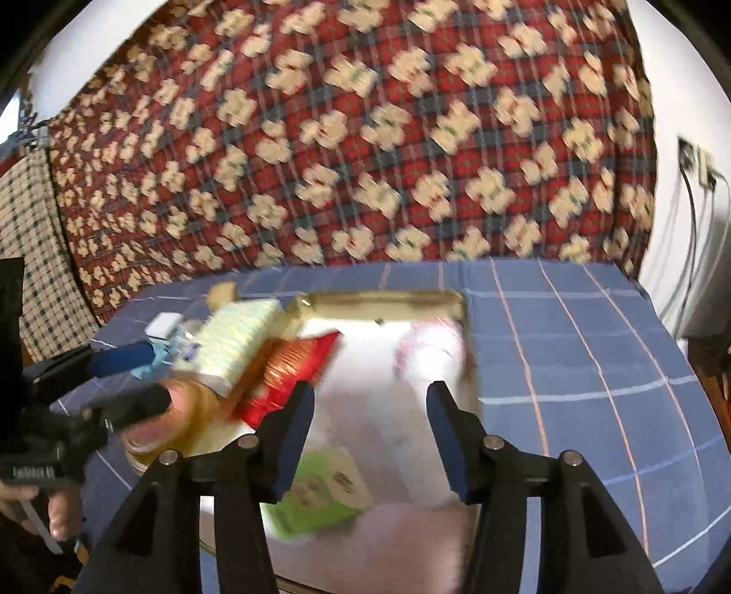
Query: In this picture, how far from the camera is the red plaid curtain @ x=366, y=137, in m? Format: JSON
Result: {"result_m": 0.368}
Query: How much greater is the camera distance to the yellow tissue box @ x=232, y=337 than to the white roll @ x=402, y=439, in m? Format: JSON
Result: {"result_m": 0.093}
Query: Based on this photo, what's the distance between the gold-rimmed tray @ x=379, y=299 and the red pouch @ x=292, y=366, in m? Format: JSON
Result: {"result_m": 0.130}
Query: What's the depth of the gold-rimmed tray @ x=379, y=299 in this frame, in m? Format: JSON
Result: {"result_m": 0.321}
